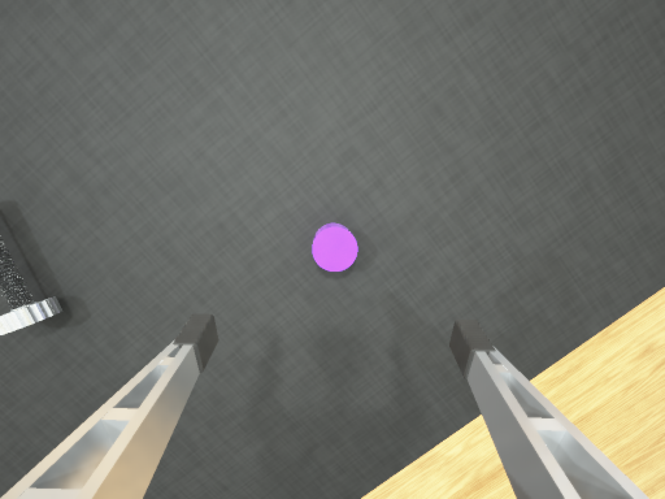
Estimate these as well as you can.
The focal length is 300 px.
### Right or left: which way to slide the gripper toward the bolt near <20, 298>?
Left

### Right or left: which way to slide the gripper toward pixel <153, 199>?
Left

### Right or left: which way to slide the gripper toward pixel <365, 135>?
Right

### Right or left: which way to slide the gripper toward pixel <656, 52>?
Right

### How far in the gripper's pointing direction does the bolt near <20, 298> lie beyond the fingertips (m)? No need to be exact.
Roughly 0.10 metres

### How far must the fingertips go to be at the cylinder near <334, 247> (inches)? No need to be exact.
Roughly 5 inches

